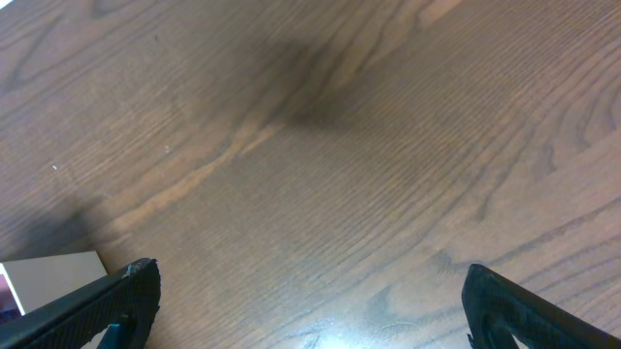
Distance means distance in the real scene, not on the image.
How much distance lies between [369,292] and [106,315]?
248 millimetres

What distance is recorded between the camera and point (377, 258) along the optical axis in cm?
28.9

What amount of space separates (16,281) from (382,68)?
35.8 cm

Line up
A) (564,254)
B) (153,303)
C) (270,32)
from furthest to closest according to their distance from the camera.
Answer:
(270,32), (564,254), (153,303)

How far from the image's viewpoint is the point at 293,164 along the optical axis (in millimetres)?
312

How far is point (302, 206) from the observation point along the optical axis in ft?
1.00

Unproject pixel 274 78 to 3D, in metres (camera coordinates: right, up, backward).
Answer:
(-0.035, 0.099, -0.329)

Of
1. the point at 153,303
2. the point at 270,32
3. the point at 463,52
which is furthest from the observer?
the point at 270,32

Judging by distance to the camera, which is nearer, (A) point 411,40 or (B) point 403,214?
(B) point 403,214

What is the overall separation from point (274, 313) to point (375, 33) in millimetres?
294

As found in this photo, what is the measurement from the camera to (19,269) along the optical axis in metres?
0.24

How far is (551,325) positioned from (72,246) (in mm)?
404

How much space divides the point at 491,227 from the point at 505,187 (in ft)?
0.12

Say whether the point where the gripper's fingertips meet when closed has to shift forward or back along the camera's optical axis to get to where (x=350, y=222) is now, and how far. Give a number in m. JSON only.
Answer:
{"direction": "forward", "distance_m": 0.202}

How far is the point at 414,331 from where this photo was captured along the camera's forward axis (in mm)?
276

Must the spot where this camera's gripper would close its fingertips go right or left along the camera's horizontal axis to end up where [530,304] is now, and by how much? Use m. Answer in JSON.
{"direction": "right", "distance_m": 0.050}

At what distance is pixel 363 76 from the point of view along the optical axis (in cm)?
31.6

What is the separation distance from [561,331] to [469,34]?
0.32 m

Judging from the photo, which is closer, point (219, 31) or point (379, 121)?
point (379, 121)

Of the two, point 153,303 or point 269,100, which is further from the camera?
point 269,100

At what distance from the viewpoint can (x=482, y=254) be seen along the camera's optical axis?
277 mm

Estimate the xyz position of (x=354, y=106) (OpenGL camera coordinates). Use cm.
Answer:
(4.7, 6.6, -31.3)

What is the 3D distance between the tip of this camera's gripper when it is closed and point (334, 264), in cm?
20.6

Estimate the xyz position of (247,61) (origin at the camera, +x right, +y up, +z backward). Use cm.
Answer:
(-6.4, 11.9, -33.6)

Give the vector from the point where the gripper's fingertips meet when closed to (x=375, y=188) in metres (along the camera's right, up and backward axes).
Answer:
(0.065, 0.020, -0.203)

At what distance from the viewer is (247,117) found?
1.070ft

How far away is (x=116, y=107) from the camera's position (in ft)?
1.15
